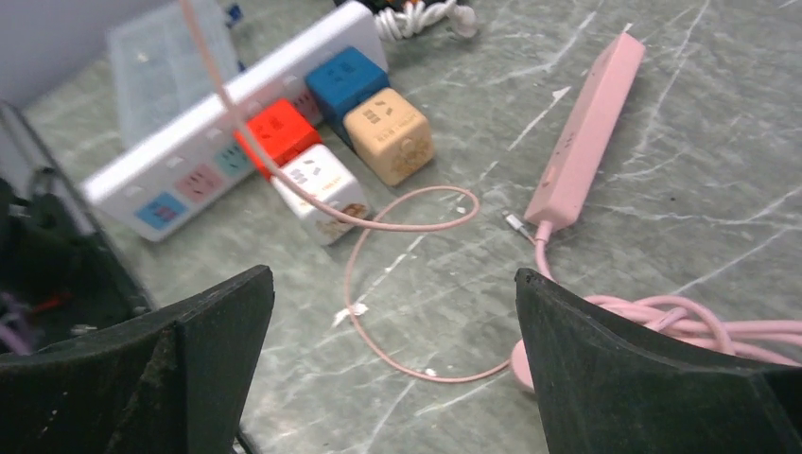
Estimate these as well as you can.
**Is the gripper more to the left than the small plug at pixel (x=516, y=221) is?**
Yep.

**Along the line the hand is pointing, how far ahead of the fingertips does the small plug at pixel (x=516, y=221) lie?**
15.0 centimetres.

